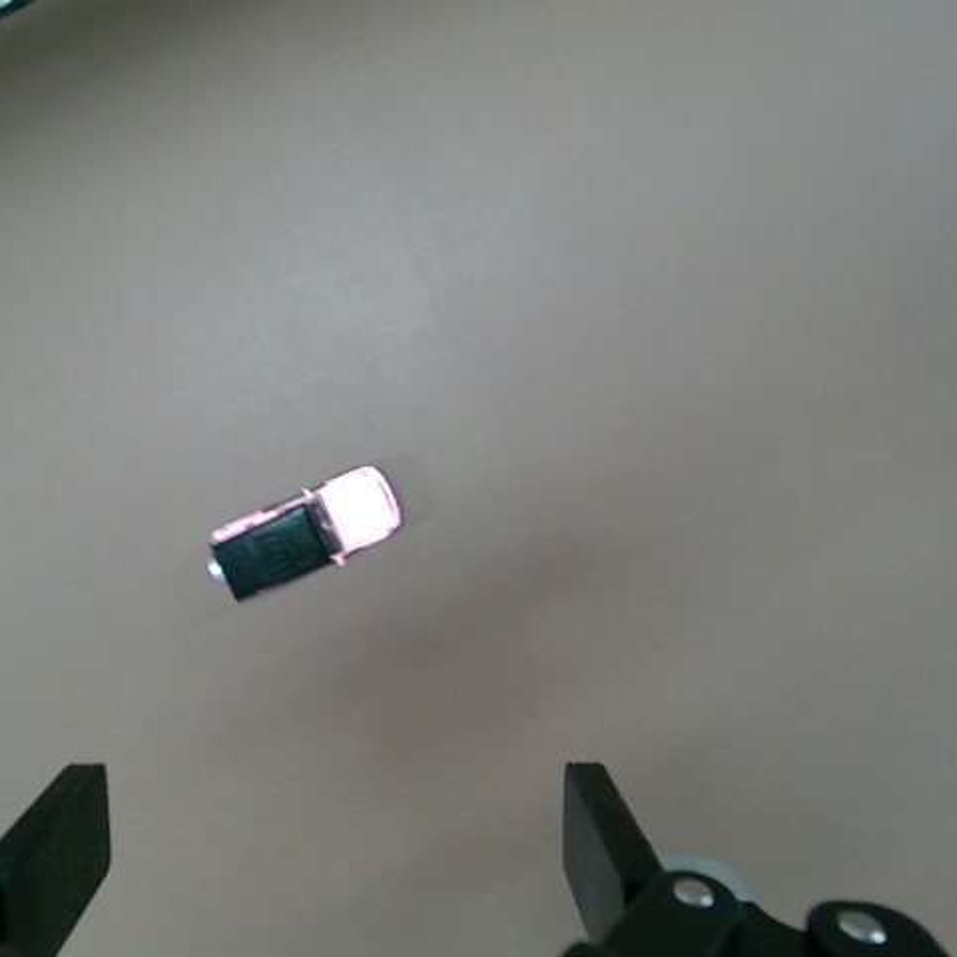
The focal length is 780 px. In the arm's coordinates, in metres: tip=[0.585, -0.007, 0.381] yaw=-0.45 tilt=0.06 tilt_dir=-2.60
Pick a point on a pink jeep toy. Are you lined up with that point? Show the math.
Pink jeep toy: at (306, 537)
Where the gripper would land: (391, 503)
Gap right in the image ≈ -0.056 m
Gap up in the image ≈ -0.018 m
Image right, in the arm's axes = (cos(yaw), sin(yaw)) = (cos(-0.45), sin(-0.45)) = (0.900, -0.435)
Image up, in the arm's axes = (-sin(yaw), cos(yaw)) = (0.435, 0.900)
Move = gap right × image right + gap up × image up = -0.056 × (0.900, -0.435) + (-0.018) × (0.435, 0.900) = (-0.058, 0.008) m
Target = tip + move = (0.585, -0.007) + (-0.058, 0.008) = (0.527, 0.001) m
Distance to move = √((-0.058)² + 0.008²) = 0.059 m
Lined up (within 0.02 m)? 0.059 ≥ 0.02, so no
